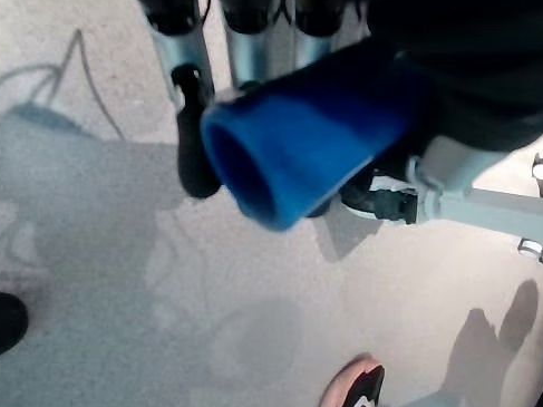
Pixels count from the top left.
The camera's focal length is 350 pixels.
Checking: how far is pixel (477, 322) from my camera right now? about 39.2 inches
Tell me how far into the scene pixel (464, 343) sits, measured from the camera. about 38.0 inches
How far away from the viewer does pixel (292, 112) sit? about 3.4 inches
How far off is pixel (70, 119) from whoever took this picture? about 15.6 inches
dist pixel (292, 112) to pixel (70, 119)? about 15.3 inches
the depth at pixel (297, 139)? about 3.3 inches
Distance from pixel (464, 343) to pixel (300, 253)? about 28.4 inches
